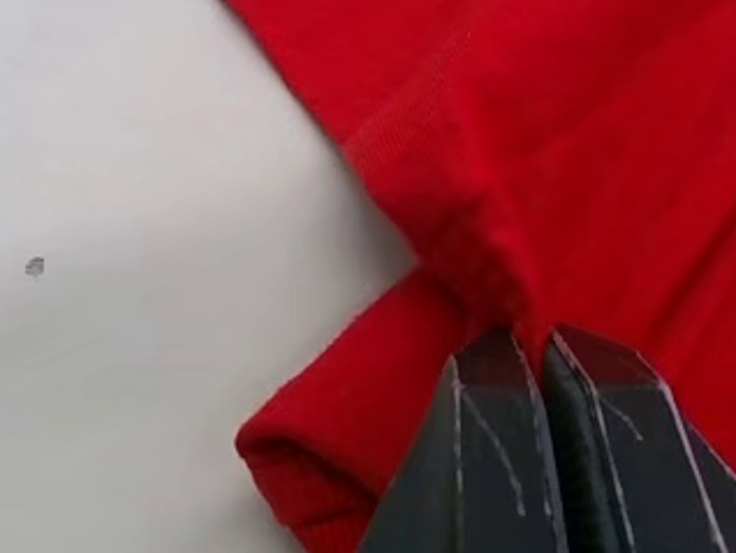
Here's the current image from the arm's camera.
Who's farther from the camera here, point (484, 380) or point (427, 186)?
[A] point (427, 186)
[B] point (484, 380)
[A] point (427, 186)

From where the camera stands, is point (450, 461) or point (274, 424) closer?
[A] point (274, 424)
[B] point (450, 461)
[B] point (450, 461)

What's the camera's distance to point (732, 24)?
[A] 0.45 m
[B] 0.23 m
[C] 0.87 m
[D] 0.12 m
[D] 0.12 m

